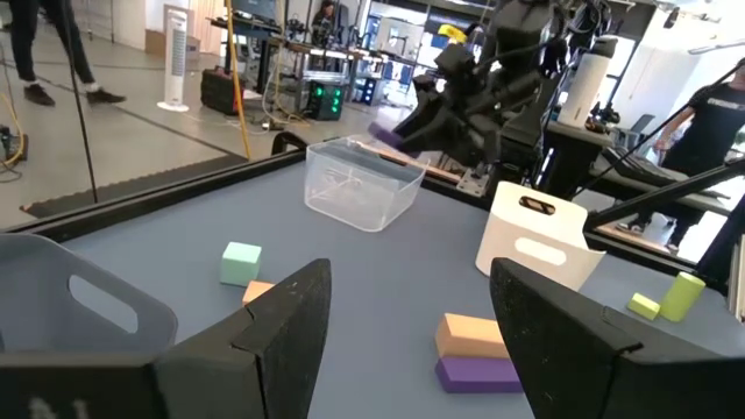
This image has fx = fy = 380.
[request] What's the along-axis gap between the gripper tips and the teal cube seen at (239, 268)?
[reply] 0.208 m.
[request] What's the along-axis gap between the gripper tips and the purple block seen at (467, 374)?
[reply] 0.140 m.
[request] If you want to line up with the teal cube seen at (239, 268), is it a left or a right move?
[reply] Left.
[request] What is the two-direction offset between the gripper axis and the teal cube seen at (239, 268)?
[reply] 0.135 m left and 0.109 m down.
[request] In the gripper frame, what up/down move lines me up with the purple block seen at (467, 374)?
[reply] 0.166 m down.
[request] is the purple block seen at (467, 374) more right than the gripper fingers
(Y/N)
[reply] Y.
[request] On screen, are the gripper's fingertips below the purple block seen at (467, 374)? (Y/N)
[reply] N.
